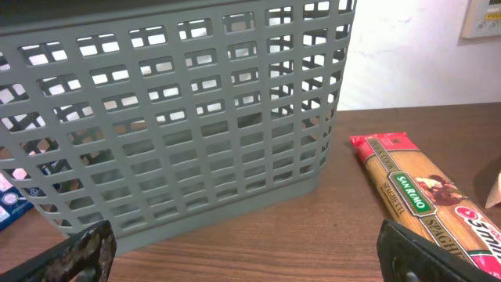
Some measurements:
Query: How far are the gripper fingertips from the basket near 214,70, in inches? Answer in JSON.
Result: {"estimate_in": 6.2}
